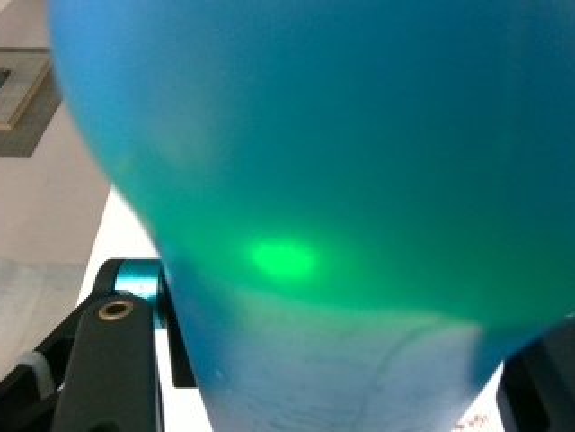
How far back from the lens is the surface at (x=27, y=76) in feet? Tell me briefly. Answer: About 4.8 feet.
Range to the surface at (x=51, y=162) in feet? Tell me briefly. Answer: Estimated at 4.0 feet.
Are the camera and the surface at (x=191, y=391) more than 1.3 feet apart? Return a boolean. Answer: False
Verify: the surface at (x=523, y=411) has smaller depth from the camera than the surface at (x=26, y=69). Return a boolean. Answer: True
What's farther from the viewpoint: the surface at (x=108, y=252) or the surface at (x=11, y=63)? Tell me briefly. Answer: My answer is the surface at (x=11, y=63).
What's the straight distance from the surface at (x=108, y=252) over to the surface at (x=11, y=63) in feet? Tell me briefly. Answer: Roughly 5.5 feet in a straight line.
